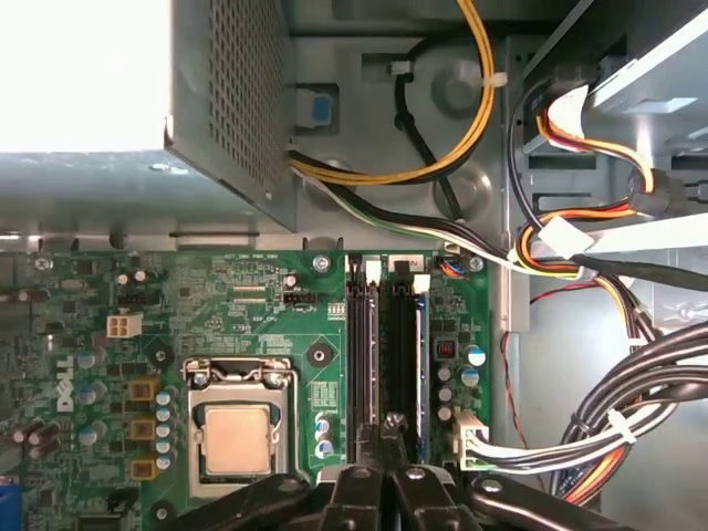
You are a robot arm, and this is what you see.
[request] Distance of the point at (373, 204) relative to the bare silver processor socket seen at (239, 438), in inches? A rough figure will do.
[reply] Close to 5 in.
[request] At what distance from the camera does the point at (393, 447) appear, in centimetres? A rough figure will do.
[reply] 13 cm.
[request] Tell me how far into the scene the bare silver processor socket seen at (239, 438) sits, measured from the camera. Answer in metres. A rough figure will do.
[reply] About 0.20 m from the camera.
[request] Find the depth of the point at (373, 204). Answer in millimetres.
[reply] Approximately 212 mm.
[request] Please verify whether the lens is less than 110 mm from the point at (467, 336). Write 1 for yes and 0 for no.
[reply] 0
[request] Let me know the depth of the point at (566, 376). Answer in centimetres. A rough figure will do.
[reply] About 22 cm.
